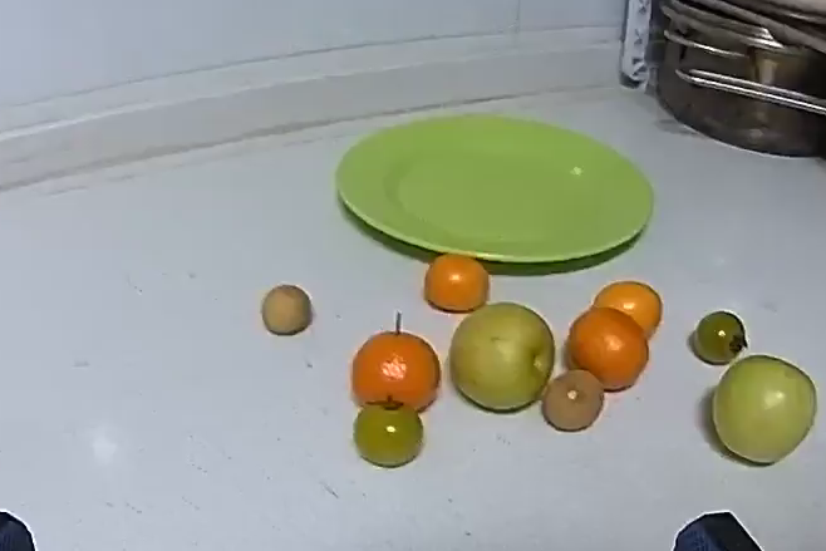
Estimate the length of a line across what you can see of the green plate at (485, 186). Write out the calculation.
Real size ≈ 22.0 cm
Edges: (337, 166), (652, 209)
Size in the image = sqrt((652 - 337)^2 + (209 - 166)^2) = 318 px
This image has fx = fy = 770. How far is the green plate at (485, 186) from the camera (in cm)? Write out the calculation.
Depth = focal length * real size / size in the image = 770 * 22.0 / 318 = 53.3 cm
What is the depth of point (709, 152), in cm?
62.0
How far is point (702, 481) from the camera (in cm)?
31.6
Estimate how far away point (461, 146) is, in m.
0.592
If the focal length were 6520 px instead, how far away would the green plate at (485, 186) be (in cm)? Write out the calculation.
Depth = focal length * real size / size in the image = 6520 * 22.0 / 318 = 451.1 cm
